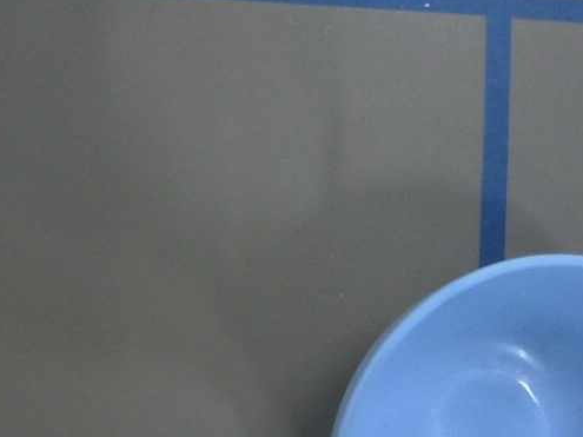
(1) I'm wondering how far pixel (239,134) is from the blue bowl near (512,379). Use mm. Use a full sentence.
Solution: The distance from the blue bowl near (512,379) to pixel (239,134) is 132 mm.
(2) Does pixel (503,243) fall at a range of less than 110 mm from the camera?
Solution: no
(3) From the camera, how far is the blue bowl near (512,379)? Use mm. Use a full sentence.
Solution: The blue bowl near (512,379) has a depth from the camera of 196 mm.
